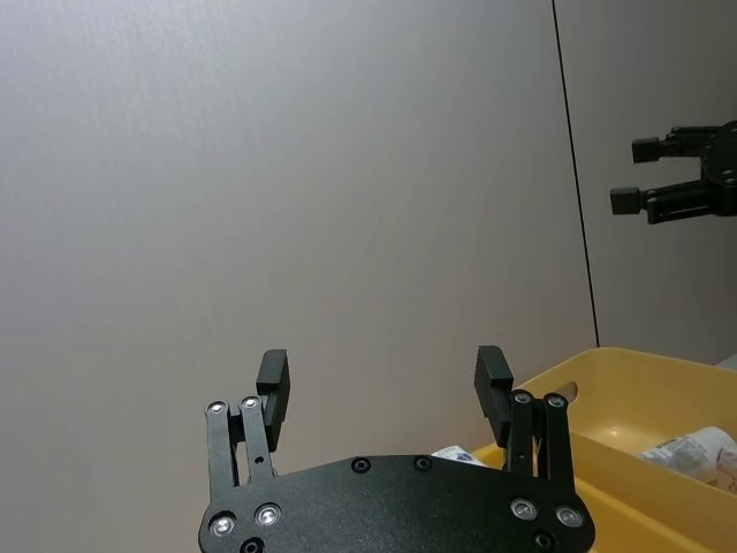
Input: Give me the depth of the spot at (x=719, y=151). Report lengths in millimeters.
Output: roughly 304 mm
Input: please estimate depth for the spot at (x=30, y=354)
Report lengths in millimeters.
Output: roughly 364 mm
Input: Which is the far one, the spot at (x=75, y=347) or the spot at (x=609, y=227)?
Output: the spot at (x=609, y=227)
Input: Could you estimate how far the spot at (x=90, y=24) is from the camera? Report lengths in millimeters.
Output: roughly 365 mm
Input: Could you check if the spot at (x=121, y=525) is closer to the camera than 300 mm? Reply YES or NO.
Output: NO
